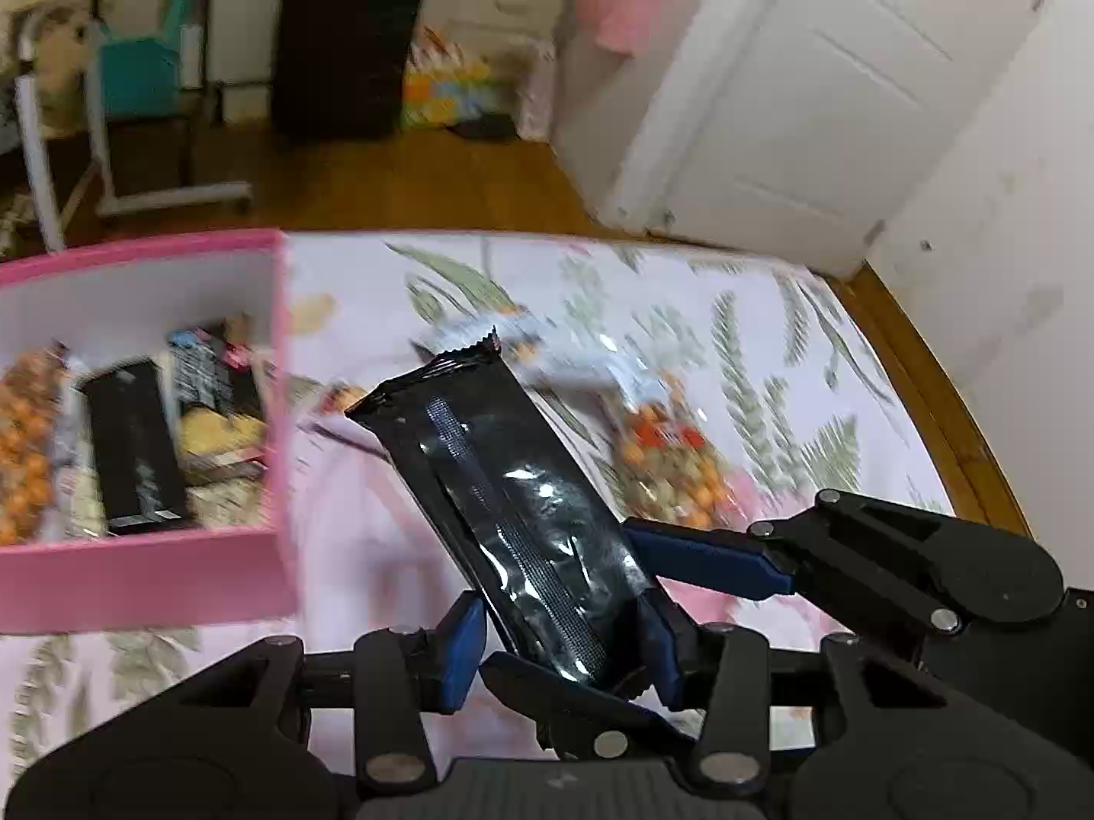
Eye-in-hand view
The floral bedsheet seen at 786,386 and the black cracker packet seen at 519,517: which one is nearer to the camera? the black cracker packet
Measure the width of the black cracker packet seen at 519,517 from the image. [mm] 45mm
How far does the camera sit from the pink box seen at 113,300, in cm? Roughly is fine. 28cm
